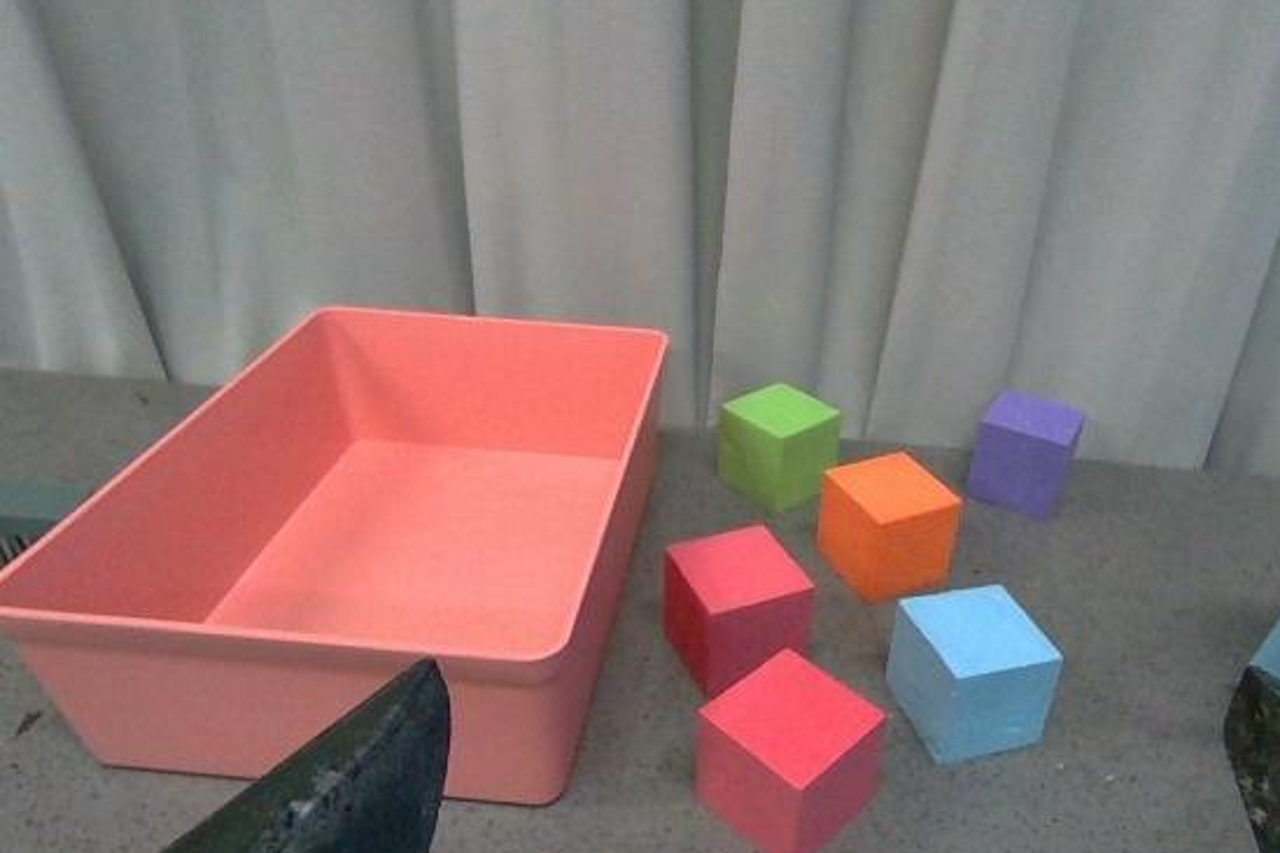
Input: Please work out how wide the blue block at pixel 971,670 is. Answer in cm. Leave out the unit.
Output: 8.7
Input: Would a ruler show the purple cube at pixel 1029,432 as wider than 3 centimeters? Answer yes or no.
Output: yes
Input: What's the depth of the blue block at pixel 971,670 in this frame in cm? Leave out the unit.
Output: 43.0
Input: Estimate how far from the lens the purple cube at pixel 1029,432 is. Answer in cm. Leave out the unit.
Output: 62.7
